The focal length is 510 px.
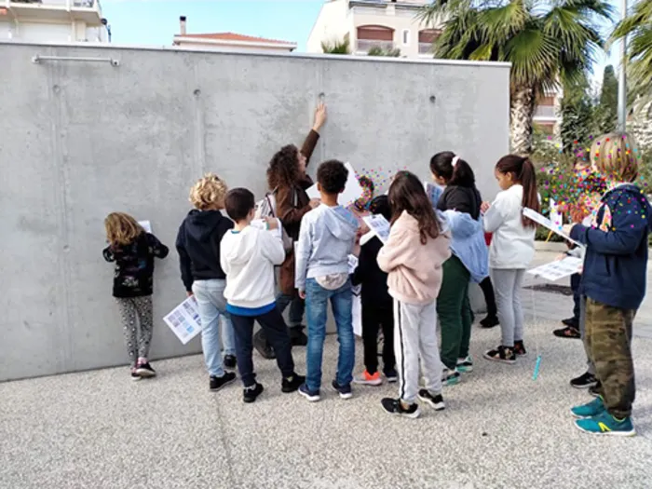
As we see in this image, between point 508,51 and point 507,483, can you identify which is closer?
point 507,483

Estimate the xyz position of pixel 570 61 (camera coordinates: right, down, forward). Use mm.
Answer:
(5393, -4027, 11203)

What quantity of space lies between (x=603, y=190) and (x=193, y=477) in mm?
3226

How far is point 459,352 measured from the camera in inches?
174

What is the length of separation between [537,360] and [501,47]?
9.20 meters

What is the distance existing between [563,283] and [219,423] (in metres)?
7.04

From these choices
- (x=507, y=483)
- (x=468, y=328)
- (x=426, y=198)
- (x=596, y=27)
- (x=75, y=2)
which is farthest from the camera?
(x=75, y=2)

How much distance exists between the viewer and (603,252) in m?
3.12

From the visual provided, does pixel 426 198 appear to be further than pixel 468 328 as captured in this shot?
No

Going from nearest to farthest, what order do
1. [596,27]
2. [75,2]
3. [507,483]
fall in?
[507,483] < [596,27] < [75,2]

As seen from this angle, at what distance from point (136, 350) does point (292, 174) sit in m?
2.13

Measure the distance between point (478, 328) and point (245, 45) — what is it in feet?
86.8

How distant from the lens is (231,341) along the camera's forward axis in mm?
4707

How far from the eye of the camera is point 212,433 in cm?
341

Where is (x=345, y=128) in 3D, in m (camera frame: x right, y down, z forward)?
(0.20, -1.24, 5.41)

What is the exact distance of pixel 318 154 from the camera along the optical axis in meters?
5.35

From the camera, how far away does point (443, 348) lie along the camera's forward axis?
13.6ft

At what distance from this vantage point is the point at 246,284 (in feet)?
12.5

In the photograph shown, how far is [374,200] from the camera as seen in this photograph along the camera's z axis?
4109 mm

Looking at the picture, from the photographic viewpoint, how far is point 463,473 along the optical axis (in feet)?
9.41

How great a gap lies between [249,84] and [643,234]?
3.65 meters

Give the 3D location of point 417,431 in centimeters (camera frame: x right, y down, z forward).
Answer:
(61, 124, 337)
